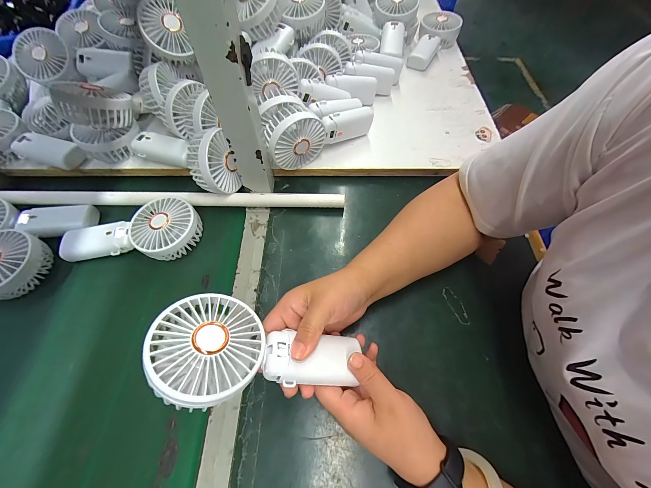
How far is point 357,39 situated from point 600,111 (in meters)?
0.505

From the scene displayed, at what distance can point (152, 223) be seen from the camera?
14.33 inches

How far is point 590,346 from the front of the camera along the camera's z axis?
20.1 centimetres

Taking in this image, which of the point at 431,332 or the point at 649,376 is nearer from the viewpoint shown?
the point at 649,376

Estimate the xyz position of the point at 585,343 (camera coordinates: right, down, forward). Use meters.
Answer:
(0.191, 0.073, 0.202)

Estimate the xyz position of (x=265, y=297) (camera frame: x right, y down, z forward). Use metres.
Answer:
(-0.076, 0.068, 0.351)

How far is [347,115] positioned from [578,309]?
0.366m

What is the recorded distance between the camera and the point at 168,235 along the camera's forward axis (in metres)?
0.364

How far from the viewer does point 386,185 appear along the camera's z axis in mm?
452

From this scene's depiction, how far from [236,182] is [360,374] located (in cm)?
30.9

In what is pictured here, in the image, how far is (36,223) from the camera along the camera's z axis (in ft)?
1.260

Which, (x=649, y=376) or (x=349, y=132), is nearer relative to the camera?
(x=649, y=376)

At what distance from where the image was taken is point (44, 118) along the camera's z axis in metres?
0.427

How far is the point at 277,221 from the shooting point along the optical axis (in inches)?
16.10

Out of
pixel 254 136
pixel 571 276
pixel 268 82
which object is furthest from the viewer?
pixel 268 82

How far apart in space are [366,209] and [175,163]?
30.3cm

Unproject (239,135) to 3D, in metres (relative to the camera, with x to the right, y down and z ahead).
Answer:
(-0.102, -0.129, 0.326)

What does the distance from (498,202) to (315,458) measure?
324 mm

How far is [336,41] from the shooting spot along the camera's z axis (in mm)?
499

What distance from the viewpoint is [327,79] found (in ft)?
1.531

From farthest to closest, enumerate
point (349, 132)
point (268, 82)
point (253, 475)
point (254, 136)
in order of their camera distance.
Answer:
point (349, 132)
point (268, 82)
point (254, 136)
point (253, 475)

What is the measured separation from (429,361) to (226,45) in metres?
0.382

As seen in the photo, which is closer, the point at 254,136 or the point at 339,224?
the point at 254,136
